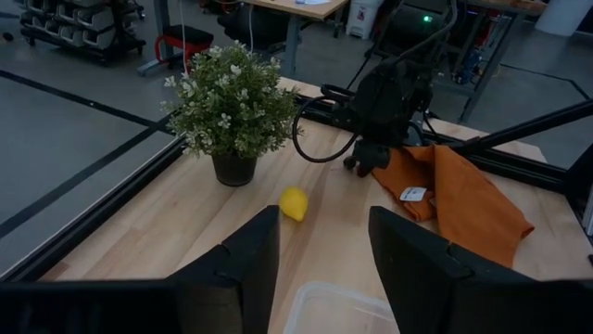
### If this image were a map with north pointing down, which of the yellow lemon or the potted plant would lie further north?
The yellow lemon.

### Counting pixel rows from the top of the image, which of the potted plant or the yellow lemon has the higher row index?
The yellow lemon.

